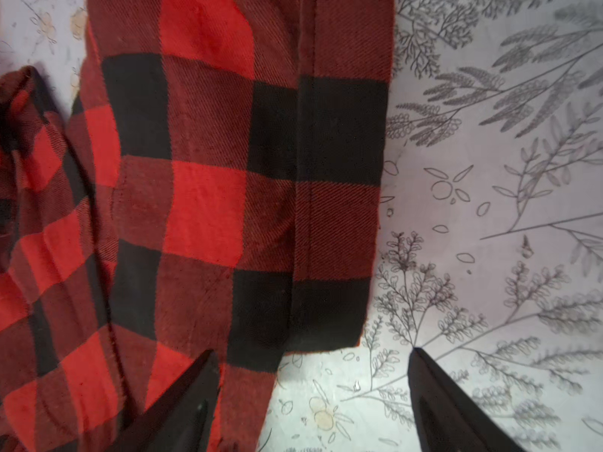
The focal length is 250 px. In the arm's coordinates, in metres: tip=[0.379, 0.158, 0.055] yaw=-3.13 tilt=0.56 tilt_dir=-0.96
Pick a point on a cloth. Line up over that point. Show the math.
Cloth: pixel (163, 236)
Where the gripper would land: (324, 341)
Offset right in the picture ≈ -0.074 m
Offset up in the picture ≈ 0.043 m
Picture right, in the arm's axes = (cos(yaw), sin(yaw)) = (cos(-3.13), sin(-3.13)) = (-1.000, -0.012)
Picture up, in the arm's axes = (-sin(yaw), cos(yaw)) = (0.012, -1.000)
Move = offset right · picture right + offset up · picture up = -0.074 · (-1.000, -0.012) + 0.043 · (0.012, -1.000) = (0.075, -0.042) m
Goal = tip + move = (0.379, 0.158) + (0.075, -0.042) = (0.454, 0.116) m
Length of the move = √(0.075² + (-0.042)²) = 0.086 m
Lined up before moving (within 0.02 m)? 0.086 ≥ 0.02, so no
